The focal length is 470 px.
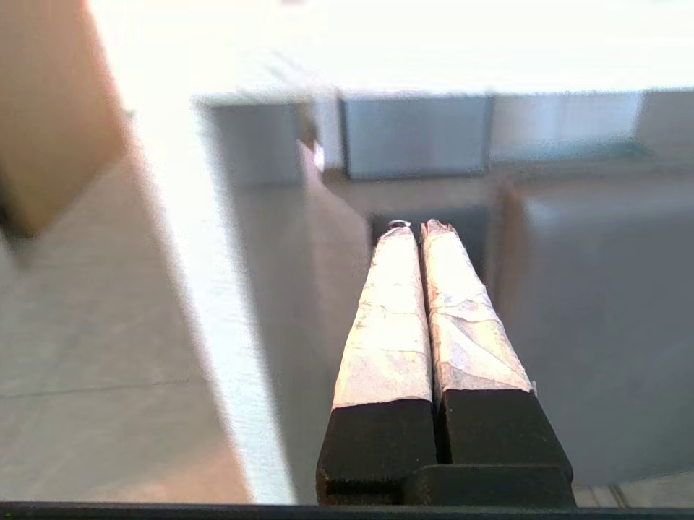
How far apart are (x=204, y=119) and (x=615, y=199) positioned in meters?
0.206

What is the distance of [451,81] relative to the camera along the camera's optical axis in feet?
0.780

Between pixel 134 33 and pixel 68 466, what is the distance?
1.098 m

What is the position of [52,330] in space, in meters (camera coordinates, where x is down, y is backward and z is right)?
(0.210, -1.426, -0.869)

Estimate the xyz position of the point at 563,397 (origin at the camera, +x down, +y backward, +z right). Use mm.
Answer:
(81, -266, 128)

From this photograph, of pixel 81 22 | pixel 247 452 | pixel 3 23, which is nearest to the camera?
pixel 247 452

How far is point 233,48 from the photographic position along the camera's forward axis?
0.752 ft

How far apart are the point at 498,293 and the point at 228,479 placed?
0.920 metres

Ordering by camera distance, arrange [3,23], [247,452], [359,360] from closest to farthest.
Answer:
1. [359,360]
2. [247,452]
3. [3,23]

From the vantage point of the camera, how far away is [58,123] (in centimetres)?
209.9

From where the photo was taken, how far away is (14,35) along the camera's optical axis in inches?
72.41

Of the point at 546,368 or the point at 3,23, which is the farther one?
the point at 3,23

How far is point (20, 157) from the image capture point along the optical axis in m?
1.851

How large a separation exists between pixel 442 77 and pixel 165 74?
137mm

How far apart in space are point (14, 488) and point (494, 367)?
1.242 m

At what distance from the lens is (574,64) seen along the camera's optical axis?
0.234 m

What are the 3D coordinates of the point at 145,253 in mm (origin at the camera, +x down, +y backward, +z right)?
(-22, -1787, -746)

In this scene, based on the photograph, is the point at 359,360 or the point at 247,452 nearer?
the point at 359,360

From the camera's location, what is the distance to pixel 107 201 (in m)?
2.191

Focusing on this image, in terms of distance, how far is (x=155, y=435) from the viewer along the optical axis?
42.77 inches

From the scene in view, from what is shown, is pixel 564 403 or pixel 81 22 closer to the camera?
pixel 564 403

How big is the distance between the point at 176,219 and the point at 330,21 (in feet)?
0.462

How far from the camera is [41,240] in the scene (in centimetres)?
189.6
